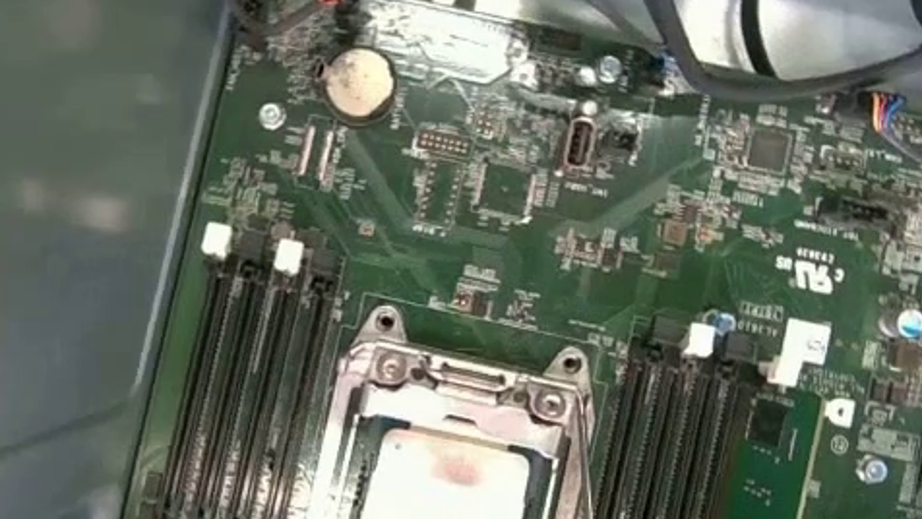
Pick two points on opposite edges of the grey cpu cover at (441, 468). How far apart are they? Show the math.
True span ≈ 7.8 cm
Edges: (317, 466), (588, 472)
Span in the image = sqrt((588 - 317)^2 + (472 - 466)^2) = 271 px
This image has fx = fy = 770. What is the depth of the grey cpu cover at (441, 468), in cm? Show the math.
Depth = focal length * true span / span in the image = 770 * 7.8 / 271 = 22.2 cm
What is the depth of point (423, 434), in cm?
21.7
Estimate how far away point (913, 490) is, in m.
0.222
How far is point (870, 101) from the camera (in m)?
0.211
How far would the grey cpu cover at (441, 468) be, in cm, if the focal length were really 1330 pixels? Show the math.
Depth = focal length * true span / span in the image = 1330 * 7.8 / 271 = 38.3 cm
